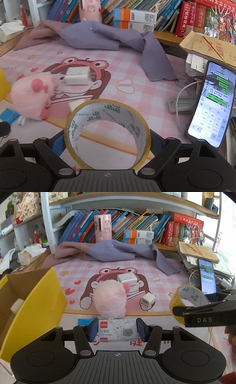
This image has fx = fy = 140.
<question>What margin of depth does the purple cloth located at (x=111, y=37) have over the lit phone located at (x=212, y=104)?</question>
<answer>20.7 centimeters</answer>
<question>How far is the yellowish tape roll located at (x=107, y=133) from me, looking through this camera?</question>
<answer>22.2 centimeters</answer>
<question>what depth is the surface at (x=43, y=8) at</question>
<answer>52.6 centimeters</answer>
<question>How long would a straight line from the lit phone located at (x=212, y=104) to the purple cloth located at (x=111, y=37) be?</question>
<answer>34.3 centimeters</answer>
